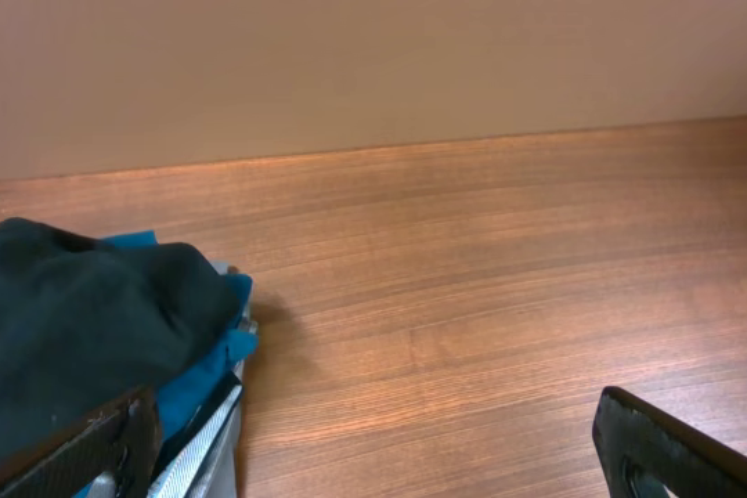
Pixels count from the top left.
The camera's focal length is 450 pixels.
Is the fingertip distance to the blue garment at (181,394) shorter than 20 in? Answer in JSON. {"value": true}
left or right of the gripper, the cloth at (80,318)? Answer in JSON. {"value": "left"}
What is the projected distance from the fingertips to the cloth at (80,318) along the approach direction? (Unit: inches) Answer in JSON. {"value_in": 7.4}
